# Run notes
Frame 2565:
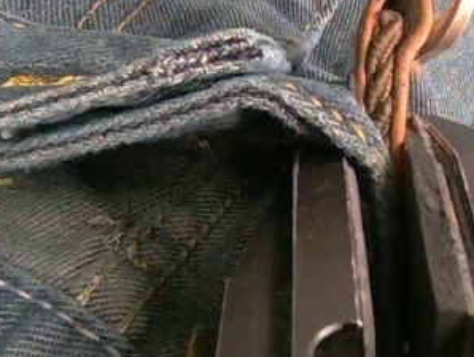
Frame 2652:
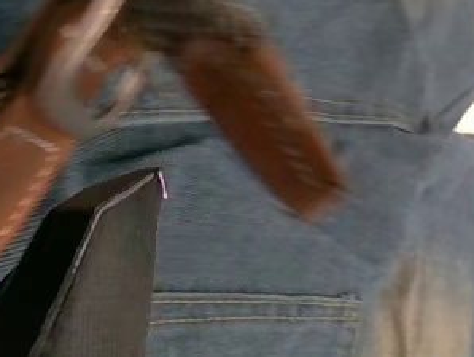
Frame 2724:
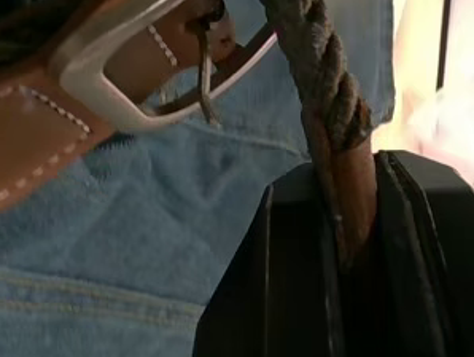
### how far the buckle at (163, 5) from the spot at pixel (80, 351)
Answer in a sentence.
The Euclidean distance from the buckle at (163, 5) to the spot at pixel (80, 351) measures 16.8 cm.

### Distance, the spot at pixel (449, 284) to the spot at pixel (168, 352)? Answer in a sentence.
From the spot at pixel (449, 284) to the spot at pixel (168, 352) it is 22.3 cm.

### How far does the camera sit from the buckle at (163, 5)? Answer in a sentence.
Along the camera's viewing axis, the buckle at (163, 5) is 9.4 cm out.

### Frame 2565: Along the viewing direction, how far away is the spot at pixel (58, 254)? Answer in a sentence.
From where the picture was taken, the spot at pixel (58, 254) is about 10.0 cm away.

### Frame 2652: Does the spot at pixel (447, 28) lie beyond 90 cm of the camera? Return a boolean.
False

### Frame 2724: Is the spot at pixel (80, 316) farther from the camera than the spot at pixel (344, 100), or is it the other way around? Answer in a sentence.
Seen from the camera, of the spot at pixel (80, 316) and the spot at pixel (344, 100) the further one is the spot at pixel (80, 316).

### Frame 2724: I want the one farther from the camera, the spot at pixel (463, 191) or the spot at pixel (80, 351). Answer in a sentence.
Between the spot at pixel (463, 191) and the spot at pixel (80, 351), the greater distance from the camera belongs to the spot at pixel (80, 351).

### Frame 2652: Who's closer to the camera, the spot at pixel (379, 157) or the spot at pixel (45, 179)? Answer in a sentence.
Of the spot at pixel (379, 157) and the spot at pixel (45, 179), nearest the camera position is the spot at pixel (45, 179).

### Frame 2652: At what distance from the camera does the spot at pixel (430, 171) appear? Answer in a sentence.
The range from the camera to the spot at pixel (430, 171) is 33.3 cm.

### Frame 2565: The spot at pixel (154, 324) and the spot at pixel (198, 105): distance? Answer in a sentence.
The spot at pixel (154, 324) and the spot at pixel (198, 105) are 3.6 cm apart.

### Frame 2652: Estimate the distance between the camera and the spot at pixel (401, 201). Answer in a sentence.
Looking through the camera, the spot at pixel (401, 201) is about 31.0 cm away.

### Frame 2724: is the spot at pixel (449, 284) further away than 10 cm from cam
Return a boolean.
False

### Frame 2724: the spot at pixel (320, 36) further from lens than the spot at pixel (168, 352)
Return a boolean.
False

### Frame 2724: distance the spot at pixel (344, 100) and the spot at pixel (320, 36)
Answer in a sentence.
A string stretched from the spot at pixel (344, 100) to the spot at pixel (320, 36) would measure 0.8 cm.

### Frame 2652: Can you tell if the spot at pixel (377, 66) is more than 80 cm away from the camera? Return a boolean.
False

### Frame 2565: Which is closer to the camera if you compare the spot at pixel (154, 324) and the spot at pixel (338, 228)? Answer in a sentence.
Out of the spot at pixel (154, 324) and the spot at pixel (338, 228), closest to the camera is the spot at pixel (338, 228).

